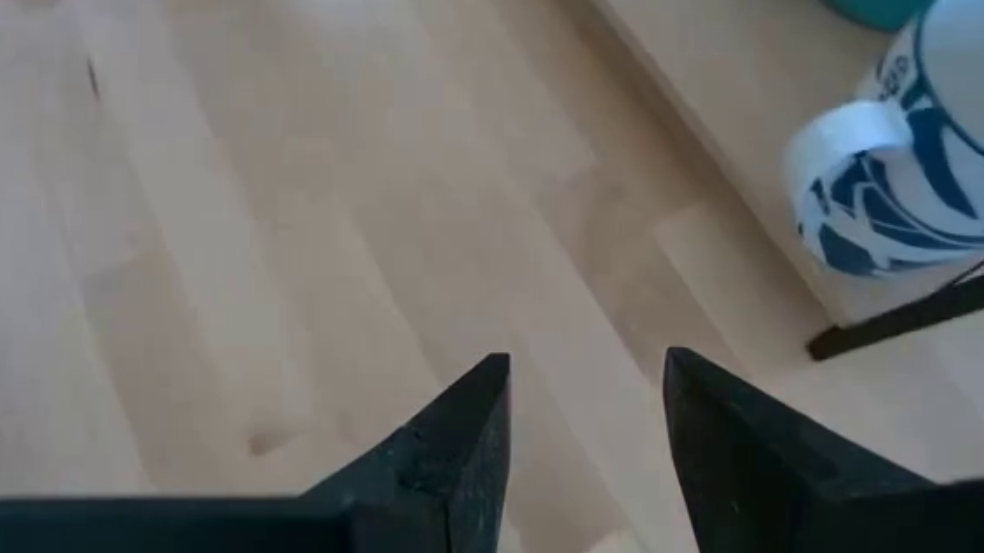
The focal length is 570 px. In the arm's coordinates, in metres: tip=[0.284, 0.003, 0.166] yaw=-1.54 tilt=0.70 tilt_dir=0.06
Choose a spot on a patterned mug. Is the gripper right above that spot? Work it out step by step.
Patterned mug: pixel (953, 126)
Going straight down, the gripper lands at: (562, 446)
Error right in the image: about 0.114 m
Error up in the image: about 0.083 m
Image right, in the arm's axes = (cos(yaw), sin(yaw)) = (cos(-1.54), sin(-1.54)) = (0.031, -1.000)
Image up, in the arm's axes = (-sin(yaw), cos(yaw)) = (1.000, 0.031)
Move = error right * image right + error up * image up = 0.114 * (0.031, -1.000) + 0.083 * (1.000, 0.031) = (0.087, -0.111) m
New position = tip + move = (0.284, 0.003) + (0.087, -0.111) = (0.371, -0.108) m
Distance to move = sqrt(0.087^2 + (-0.111)^2) = 0.141 m
Lined up (within 0.02 m)? 0.141 >= 0.02, so no
